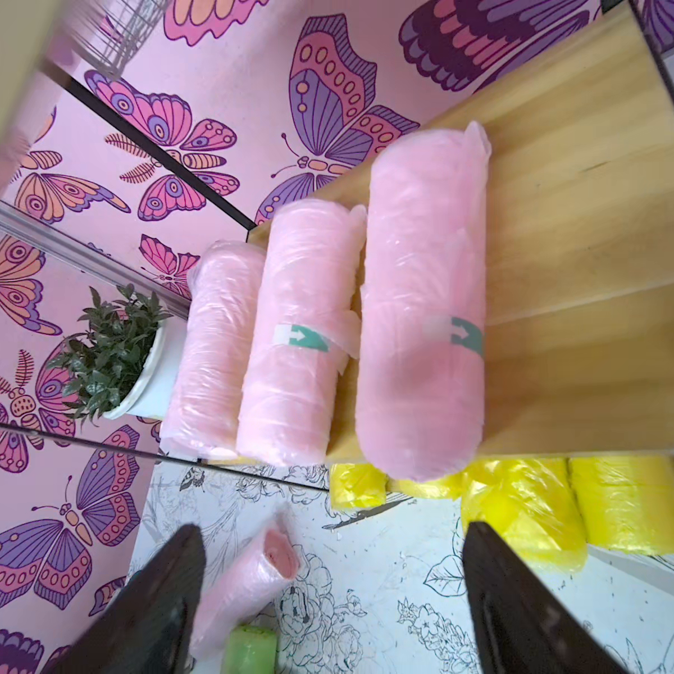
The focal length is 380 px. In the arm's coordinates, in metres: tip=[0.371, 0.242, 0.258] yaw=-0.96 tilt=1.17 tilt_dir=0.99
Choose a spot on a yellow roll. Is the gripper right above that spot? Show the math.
Yellow roll: at (631, 497)
Where the gripper would land: (575, 574)
Offset right in the image ≈ 0.050 m
Offset up in the image ≈ 0.032 m
Image right, in the arm's axes = (cos(yaw), sin(yaw)) = (cos(-0.96), sin(-0.96)) = (0.574, -0.819)
Image up, in the arm's axes = (-sin(yaw), cos(yaw)) = (0.819, 0.574)
Move = offset right * image right + offset up * image up = 0.050 * (0.574, -0.819) + 0.032 * (0.819, 0.574) = (0.055, -0.023) m
Goal = tip + move = (0.371, 0.242) + (0.055, -0.023) = (0.426, 0.219) m
Length of the move = sqrt(0.055^2 + (-0.023)^2) = 0.060 m
Lined up (within 0.02 m)? 0.060 >= 0.02, so no
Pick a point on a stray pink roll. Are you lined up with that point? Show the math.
Stray pink roll: at (260, 574)
Where the gripper would land: (575, 574)
Offset right in the image ≈ -0.262 m
Offset up in the image ≈ 0.002 m
Image right, in the arm's axes = (cos(yaw), sin(yaw)) = (cos(-0.96), sin(-0.96)) = (0.574, -0.819)
Image up, in the arm's axes = (-sin(yaw), cos(yaw)) = (0.819, 0.574)
Move = offset right * image right + offset up * image up = -0.262 * (0.574, -0.819) + 0.002 * (0.819, 0.574) = (-0.149, 0.216) m
Goal = tip + move = (0.371, 0.242) + (-0.149, 0.216) = (0.222, 0.458) m
Length of the move = sqrt((-0.149)^2 + 0.216^2) = 0.262 m
Lined up (within 0.02 m)? 0.262 >= 0.02, so no
